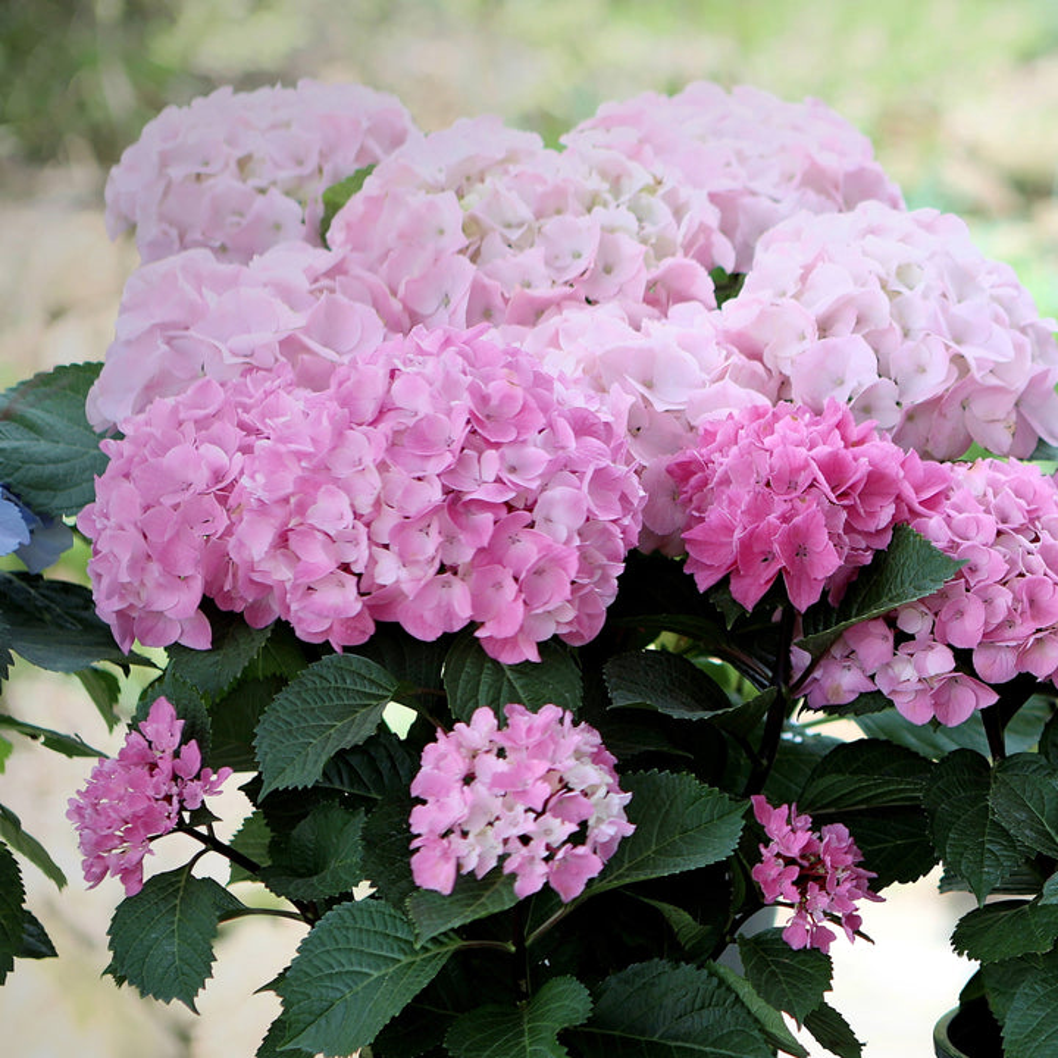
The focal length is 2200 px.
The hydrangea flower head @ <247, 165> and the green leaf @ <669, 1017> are 441 millimetres apart.
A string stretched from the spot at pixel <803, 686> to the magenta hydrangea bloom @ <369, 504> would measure 178 millimetres.
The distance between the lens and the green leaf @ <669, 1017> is 733 millimetres.
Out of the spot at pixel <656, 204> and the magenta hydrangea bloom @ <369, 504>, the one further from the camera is the spot at pixel <656, 204>.
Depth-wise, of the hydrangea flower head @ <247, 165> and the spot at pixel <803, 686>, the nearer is the spot at pixel <803, 686>.
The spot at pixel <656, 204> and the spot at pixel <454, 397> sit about 202 millimetres from each other.
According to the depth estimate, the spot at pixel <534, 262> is 875 millimetres from the camera.
